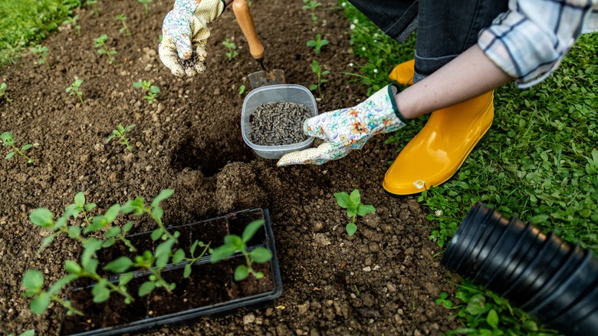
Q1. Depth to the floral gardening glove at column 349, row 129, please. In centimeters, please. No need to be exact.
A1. about 69 cm

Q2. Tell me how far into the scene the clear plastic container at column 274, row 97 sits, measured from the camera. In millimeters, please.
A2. about 874 mm

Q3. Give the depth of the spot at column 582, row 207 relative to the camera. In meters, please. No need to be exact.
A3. about 0.70 m

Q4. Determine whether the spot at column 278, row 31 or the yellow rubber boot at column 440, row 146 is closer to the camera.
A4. the yellow rubber boot at column 440, row 146

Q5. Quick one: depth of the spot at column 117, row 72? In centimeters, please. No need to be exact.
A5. about 99 cm

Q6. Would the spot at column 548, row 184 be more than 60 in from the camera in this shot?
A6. no

